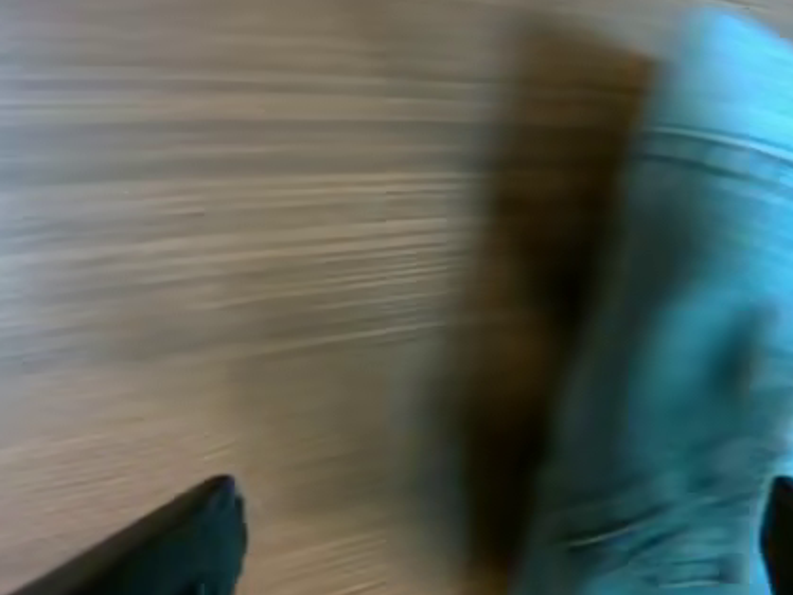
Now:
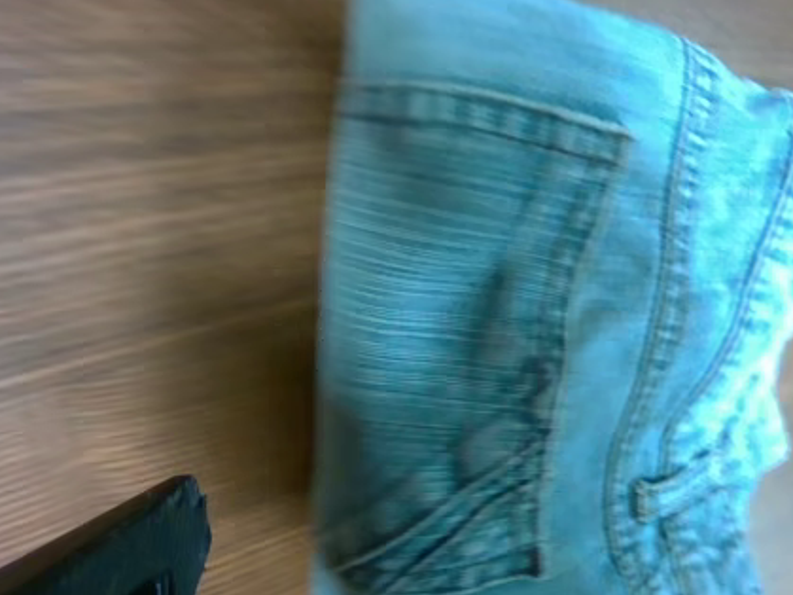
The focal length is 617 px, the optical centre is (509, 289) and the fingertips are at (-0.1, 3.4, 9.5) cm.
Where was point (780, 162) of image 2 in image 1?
out of view
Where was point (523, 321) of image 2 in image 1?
[773, 353]
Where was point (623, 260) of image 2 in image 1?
out of view
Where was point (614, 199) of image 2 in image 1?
out of view
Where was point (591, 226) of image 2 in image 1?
out of view
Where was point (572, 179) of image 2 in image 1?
out of view
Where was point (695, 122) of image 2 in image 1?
out of view
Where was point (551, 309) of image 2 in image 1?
out of view
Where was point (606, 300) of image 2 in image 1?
out of view
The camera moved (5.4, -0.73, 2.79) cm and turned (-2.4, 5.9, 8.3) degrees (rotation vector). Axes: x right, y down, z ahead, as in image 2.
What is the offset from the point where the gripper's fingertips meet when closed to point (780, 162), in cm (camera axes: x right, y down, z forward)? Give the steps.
Same point in image 1: out of view, so can't triangulate
Depth ≈ 17.8 cm
Right of the camera = (x - centre x) × depth / focal length = (780 - 509) × 17.8 / 617 = 7.8 cm
Down from the camera = (y - centre y) × depth / focal length = (162 - 289) × 17.8 / 617 = -3.7 cm
From the fingertips = (right, down, depth) - fingertips = (7.8, -3.7, 17.8) - (-0.1, 3.4, 9.5) = (7.9, -7.1, 8.3) cm
Between the fingers? no
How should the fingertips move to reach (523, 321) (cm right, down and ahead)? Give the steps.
Same point in image 1: (773, 353)
Lens distortion: small
With the camera's turn undone = (773, 353) rotated by (2.4, -5.9, -8.3) degrees = (705, 292)
Parallax in x = 705 - 523 = 182 px
Pixels from centre = 705 - 509 = 196 px
Depth = (focal length × move right - pixels from centre × move ahead) / parallax = (617 × 5.4 - 196 × 2.79) / 182 = (3331.8 - 546.84) / 182 = 2784.96 / 182 = 15.3 cm
Right of the camera = (x - centre x) × depth / focal length = (523 - 509) × 15.3 / 617 = 0.3 cm
Down from the camera = (y - centre y) × depth / focal length = (321 - 289) × 15.3 / 617 = 0.8 cm
From the fingertips = (right, down, depth) - fingertips = (0.3, 0.8, 15.3) - (-0.1, 3.4, 9.5) = (0.4, -2.6, 5.8) cm
Between the fingers? no
